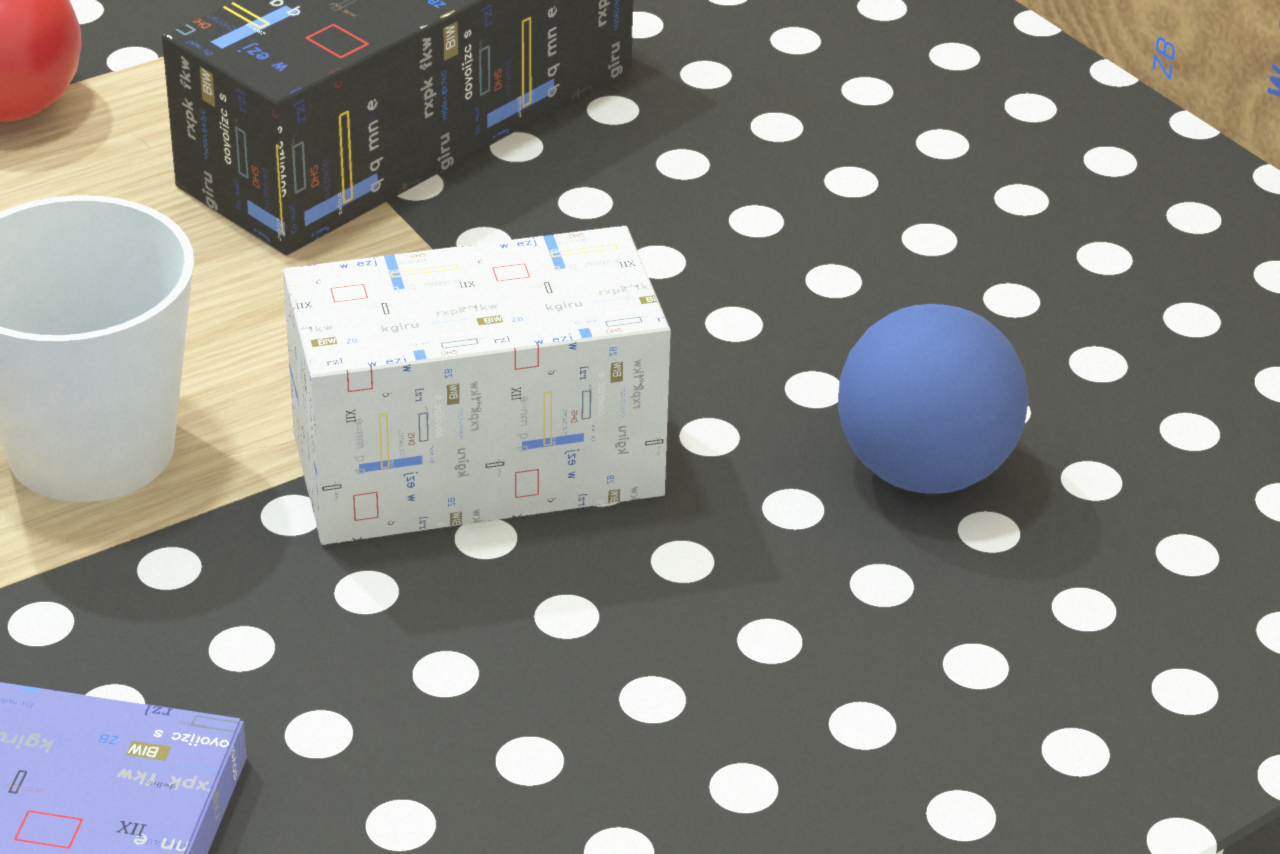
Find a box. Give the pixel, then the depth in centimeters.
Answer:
[477,383], 101.0 centimeters

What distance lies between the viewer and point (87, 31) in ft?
4.250

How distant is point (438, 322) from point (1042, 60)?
389 millimetres

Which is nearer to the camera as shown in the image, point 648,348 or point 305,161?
point 648,348

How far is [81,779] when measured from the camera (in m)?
0.925

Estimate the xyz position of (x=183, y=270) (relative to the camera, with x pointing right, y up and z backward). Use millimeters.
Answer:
(-156, 53, -1025)

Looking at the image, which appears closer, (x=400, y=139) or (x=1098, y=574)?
(x=1098, y=574)

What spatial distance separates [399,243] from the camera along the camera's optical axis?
117.8 centimetres

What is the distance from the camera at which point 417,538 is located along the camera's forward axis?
1.043 metres

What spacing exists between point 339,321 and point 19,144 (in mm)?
273

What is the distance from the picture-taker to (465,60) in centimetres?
119.5

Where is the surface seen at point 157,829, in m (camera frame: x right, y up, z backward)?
(-0.146, -0.122, -0.910)

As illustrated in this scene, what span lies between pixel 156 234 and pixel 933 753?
0.326 m

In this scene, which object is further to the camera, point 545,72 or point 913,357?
point 545,72

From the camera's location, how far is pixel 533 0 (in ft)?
3.968

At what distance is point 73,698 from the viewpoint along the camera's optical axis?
95.3 cm

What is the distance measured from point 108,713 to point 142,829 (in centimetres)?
5.2

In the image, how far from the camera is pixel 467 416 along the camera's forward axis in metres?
1.018
